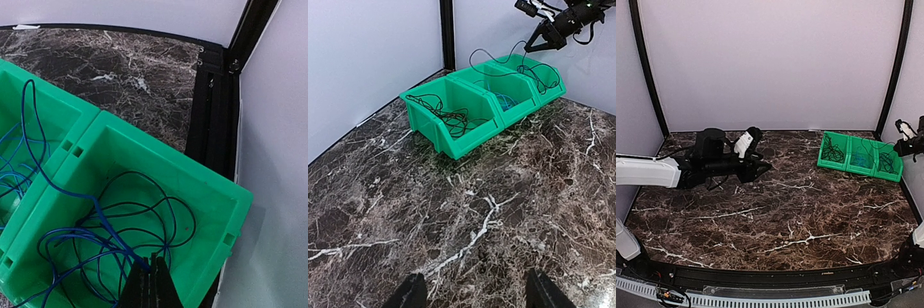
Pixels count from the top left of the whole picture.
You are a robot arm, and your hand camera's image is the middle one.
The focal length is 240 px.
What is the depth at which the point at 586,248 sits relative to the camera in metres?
0.28

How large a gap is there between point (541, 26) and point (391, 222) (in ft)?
1.63

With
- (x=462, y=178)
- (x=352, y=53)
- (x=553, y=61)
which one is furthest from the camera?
(x=553, y=61)

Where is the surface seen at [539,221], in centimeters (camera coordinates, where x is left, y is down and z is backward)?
(-11.2, 9.8, -31.8)

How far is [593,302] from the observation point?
220 millimetres

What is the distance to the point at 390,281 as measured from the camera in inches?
10.33

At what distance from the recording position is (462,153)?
38.7 cm

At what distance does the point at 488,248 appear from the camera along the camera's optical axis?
11.58 inches

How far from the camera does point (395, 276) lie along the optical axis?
26.7 centimetres

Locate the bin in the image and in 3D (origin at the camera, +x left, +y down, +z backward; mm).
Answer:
(437, 134), at (42, -33, -401)

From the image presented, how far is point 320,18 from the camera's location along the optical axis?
0.36m

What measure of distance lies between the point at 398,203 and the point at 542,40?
0.52m

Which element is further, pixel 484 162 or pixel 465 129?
pixel 465 129

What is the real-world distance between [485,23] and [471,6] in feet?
0.23

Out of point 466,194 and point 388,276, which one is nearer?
point 388,276

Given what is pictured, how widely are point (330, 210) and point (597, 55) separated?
2.306 feet

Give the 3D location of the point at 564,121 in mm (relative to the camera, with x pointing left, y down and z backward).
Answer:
(-231, -75, -495)

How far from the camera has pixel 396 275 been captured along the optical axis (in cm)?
26.9
